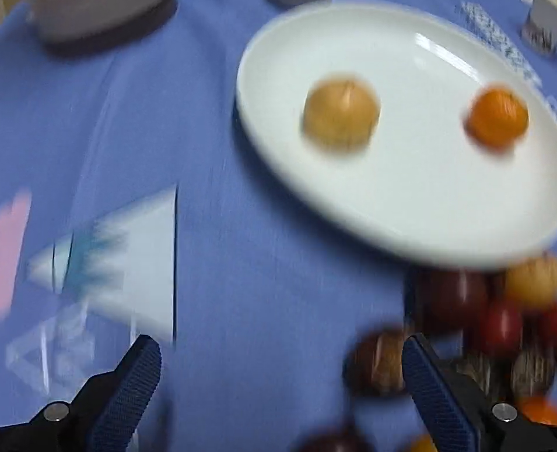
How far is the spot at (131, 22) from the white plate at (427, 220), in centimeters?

30.5 cm

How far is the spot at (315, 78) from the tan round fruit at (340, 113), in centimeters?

7.5 cm

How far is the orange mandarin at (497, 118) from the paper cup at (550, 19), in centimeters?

27.7 cm

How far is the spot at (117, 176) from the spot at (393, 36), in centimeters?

25.8 cm

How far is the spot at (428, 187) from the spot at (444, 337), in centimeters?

9.6 cm

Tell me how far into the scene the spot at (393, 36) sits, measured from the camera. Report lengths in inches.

11.1 in

